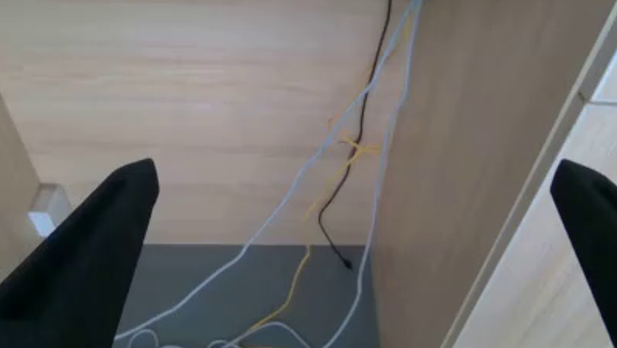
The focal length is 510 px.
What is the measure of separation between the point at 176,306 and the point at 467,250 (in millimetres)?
686

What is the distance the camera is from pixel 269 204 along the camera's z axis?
110.2cm

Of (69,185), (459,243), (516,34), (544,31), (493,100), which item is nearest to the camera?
(544,31)

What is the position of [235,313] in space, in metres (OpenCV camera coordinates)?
(-0.149, 0.289, 1.073)

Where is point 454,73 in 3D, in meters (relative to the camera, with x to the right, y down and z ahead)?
(0.181, -0.121, 0.656)

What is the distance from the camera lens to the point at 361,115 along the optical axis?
3.089 feet

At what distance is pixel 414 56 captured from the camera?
847 millimetres

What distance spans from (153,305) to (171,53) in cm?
52.2

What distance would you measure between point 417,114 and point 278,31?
25.0 cm

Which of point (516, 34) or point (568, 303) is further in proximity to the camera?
point (568, 303)

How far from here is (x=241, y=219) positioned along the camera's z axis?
113.8cm

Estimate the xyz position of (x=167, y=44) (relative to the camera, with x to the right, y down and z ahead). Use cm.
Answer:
(-22.3, -20.2, 85.1)

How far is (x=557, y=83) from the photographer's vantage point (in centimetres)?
42.2

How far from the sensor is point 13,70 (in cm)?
88.4

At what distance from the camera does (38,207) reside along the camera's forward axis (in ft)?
3.28

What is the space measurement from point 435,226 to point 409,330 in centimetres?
22.0

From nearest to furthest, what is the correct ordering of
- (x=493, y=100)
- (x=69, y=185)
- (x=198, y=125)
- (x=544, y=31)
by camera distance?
(x=544, y=31) → (x=493, y=100) → (x=198, y=125) → (x=69, y=185)

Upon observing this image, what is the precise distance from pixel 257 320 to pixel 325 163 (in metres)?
0.35

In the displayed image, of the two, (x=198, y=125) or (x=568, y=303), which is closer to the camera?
(x=568, y=303)

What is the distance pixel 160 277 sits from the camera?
1.12 meters

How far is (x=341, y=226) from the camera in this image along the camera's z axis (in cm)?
114.4

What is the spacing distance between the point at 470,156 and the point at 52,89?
2.295 ft

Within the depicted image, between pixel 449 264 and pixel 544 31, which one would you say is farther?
pixel 449 264
